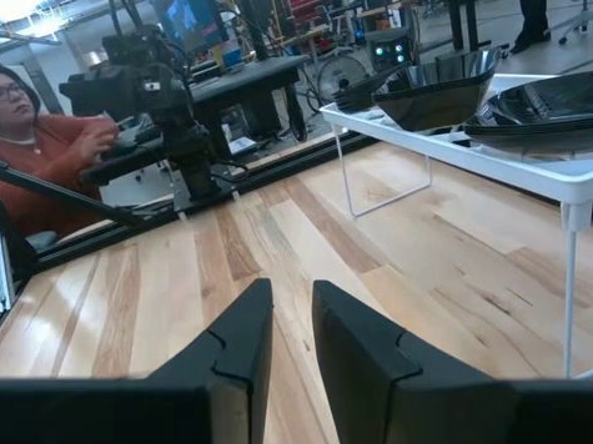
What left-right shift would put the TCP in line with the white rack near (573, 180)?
14.7 cm to the right
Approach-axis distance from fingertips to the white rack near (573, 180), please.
9.8 cm
